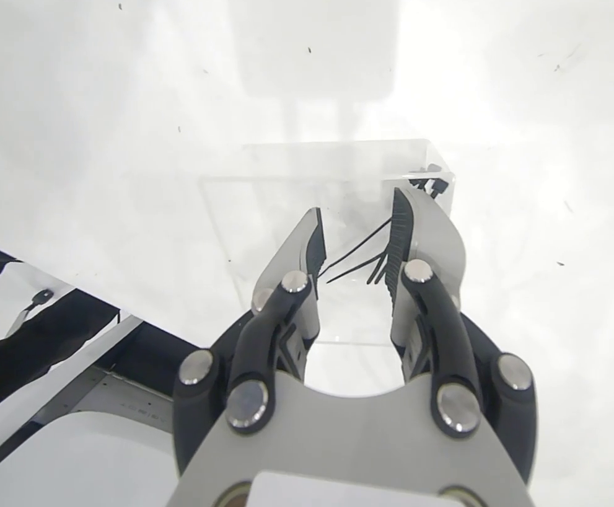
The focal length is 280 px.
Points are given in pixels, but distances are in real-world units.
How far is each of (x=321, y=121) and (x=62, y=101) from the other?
0.124 meters

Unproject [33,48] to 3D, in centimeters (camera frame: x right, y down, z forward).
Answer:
(-11.9, -9.2, 13.1)

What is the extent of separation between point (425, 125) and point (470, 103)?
0.021m

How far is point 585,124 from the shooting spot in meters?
0.092

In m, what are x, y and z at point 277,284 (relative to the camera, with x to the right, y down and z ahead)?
(-0.008, 0.009, 0.097)

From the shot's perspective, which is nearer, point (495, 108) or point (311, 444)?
point (311, 444)

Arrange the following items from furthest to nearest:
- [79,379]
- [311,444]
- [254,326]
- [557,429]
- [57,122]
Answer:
1. [79,379]
2. [557,429]
3. [57,122]
4. [254,326]
5. [311,444]

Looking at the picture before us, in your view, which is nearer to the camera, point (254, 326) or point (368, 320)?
point (254, 326)

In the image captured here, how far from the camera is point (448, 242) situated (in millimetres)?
89

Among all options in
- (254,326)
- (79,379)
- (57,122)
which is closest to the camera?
(254,326)

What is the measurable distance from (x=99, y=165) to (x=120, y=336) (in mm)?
358

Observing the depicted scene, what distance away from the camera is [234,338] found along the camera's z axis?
3.50 inches

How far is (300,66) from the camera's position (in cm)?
10.8

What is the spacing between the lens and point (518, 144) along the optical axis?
104 mm

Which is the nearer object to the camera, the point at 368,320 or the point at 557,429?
the point at 368,320

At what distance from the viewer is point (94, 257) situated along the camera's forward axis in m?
0.209

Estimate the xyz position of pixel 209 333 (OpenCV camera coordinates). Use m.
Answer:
(-0.069, 0.057, 0.237)

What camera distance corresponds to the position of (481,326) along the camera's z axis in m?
0.174

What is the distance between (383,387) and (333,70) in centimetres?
22.9

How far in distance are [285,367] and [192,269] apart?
5.39 inches

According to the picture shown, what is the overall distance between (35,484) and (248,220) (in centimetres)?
24.0

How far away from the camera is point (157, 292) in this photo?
0.219 metres

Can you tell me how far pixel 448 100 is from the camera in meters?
0.101
